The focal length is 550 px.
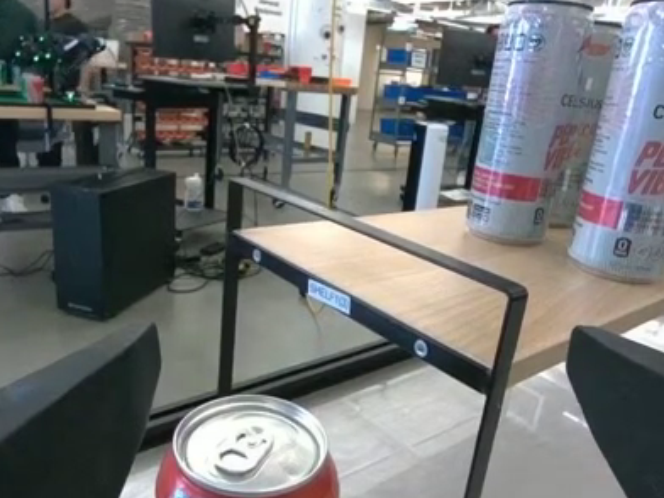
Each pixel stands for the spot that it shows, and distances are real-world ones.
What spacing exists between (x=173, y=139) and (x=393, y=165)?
99.80 inches

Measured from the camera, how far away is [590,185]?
338mm

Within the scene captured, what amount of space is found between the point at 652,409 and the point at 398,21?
219.38 inches

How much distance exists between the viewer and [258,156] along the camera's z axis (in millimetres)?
4654

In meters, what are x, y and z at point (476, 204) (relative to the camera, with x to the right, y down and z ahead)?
(0.104, -0.032, 0.399)

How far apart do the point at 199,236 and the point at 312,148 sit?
194.7 centimetres

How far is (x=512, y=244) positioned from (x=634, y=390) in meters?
0.31

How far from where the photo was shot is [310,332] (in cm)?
240.1

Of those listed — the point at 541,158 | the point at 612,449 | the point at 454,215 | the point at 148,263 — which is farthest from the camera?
the point at 148,263

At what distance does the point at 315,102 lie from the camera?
4956mm

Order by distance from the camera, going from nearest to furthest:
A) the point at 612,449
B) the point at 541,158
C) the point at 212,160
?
1. the point at 612,449
2. the point at 541,158
3. the point at 212,160

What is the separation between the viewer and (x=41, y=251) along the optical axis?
2.94m

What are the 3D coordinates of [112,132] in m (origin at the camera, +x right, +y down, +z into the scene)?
(-1.072, -0.566, 2.645)

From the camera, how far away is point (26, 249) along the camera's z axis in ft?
9.66

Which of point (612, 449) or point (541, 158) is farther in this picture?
point (541, 158)

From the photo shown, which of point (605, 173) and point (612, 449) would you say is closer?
point (612, 449)

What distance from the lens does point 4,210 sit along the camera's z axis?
278.3 centimetres

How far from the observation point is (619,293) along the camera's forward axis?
0.32 meters

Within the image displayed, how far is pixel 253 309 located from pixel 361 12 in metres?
3.60

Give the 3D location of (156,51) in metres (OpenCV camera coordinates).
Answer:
(-0.900, -1.010, 2.782)

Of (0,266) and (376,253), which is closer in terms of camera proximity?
(376,253)

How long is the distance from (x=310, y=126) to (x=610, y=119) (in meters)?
4.82

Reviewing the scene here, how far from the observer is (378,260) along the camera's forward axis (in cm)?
31.9
